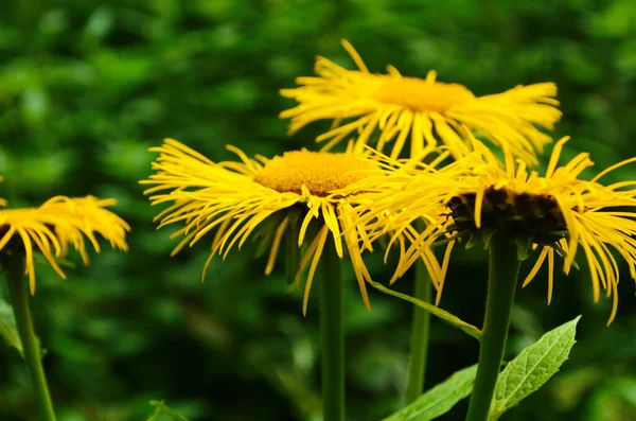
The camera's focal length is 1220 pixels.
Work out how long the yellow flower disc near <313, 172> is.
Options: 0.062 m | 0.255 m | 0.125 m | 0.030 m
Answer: 0.030 m
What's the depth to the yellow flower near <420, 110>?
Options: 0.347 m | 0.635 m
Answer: 0.347 m
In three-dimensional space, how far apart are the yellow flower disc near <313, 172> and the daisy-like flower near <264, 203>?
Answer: 0.017 m.
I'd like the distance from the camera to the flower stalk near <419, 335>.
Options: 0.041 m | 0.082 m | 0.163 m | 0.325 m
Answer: 0.325 m
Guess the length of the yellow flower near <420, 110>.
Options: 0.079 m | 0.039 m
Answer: 0.079 m
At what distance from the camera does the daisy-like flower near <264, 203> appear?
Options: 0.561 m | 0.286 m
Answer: 0.286 m
